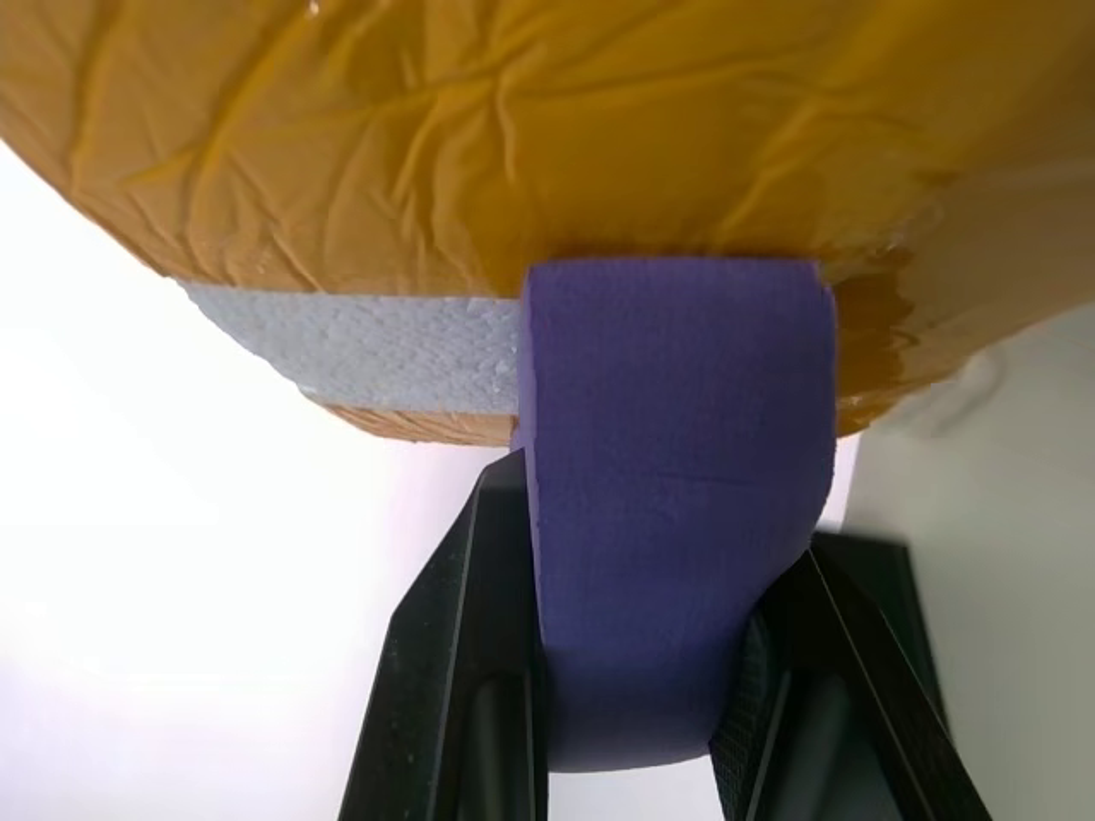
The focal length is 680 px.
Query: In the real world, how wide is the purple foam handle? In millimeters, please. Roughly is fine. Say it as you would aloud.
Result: Twenty-seven millimetres.
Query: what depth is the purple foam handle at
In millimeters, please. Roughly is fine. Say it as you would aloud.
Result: Fifty-eight millimetres.
